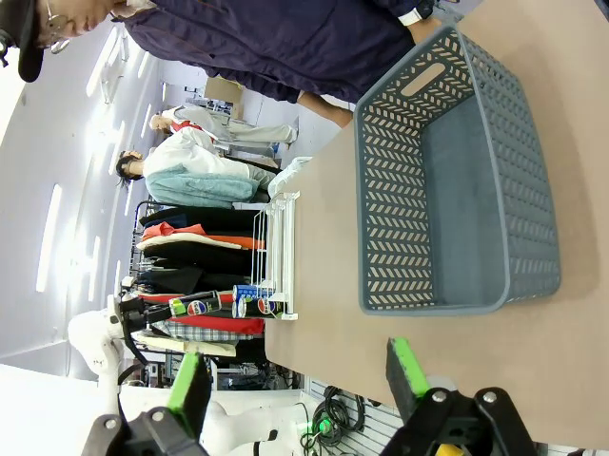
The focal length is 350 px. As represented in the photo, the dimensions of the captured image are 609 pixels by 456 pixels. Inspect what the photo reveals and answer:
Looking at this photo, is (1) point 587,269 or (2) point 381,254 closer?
(1) point 587,269

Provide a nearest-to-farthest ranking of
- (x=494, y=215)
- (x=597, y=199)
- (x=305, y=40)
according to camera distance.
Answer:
1. (x=597, y=199)
2. (x=494, y=215)
3. (x=305, y=40)

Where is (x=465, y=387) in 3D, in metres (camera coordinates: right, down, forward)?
(0.261, 0.233, 0.467)

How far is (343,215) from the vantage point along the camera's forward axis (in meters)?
0.811

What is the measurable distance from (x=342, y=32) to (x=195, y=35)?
0.993 feet

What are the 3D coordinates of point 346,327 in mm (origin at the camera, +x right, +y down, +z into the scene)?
(108, 202, 771)

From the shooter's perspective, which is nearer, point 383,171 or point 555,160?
point 555,160

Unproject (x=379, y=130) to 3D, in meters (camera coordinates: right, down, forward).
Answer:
(0.124, -0.169, 0.514)

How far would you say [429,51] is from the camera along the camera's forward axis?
1.245 feet

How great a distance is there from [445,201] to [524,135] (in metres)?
0.183

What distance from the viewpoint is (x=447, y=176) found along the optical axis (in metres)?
0.503

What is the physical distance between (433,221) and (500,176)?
242mm

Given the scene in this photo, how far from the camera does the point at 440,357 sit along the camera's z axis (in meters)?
0.549

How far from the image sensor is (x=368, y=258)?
0.467 meters

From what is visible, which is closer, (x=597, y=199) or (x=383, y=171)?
(x=597, y=199)

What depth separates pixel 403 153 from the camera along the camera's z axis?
1.728 feet

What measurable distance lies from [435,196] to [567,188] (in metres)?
0.225

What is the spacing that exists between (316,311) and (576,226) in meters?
0.700

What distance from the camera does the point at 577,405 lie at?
0.848ft

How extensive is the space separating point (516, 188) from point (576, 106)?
6.17 inches

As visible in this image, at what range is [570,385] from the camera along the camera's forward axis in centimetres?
27.7

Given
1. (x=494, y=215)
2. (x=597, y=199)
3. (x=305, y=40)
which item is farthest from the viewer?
(x=305, y=40)

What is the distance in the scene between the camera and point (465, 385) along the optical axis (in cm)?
46.8
